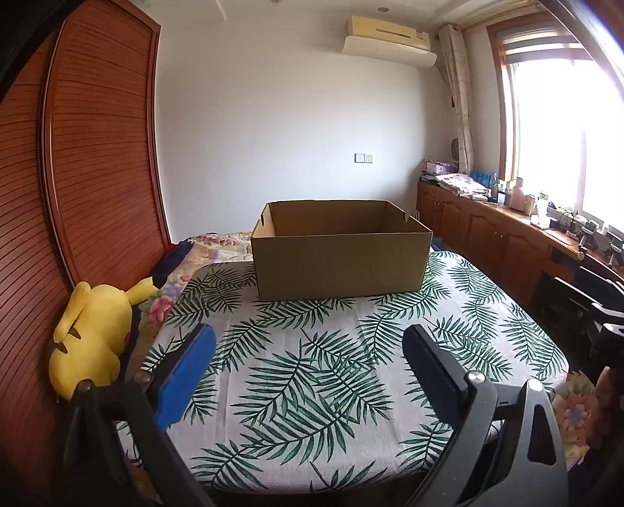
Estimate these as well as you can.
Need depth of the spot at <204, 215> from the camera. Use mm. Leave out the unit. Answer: 2095
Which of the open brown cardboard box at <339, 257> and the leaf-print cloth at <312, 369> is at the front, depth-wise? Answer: leaf-print cloth
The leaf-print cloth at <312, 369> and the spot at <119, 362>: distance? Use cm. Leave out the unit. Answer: 55.0
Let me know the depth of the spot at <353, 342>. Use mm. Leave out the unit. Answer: 323
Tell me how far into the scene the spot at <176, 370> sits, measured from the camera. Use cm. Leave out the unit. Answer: 7.2
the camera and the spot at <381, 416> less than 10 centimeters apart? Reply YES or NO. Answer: NO
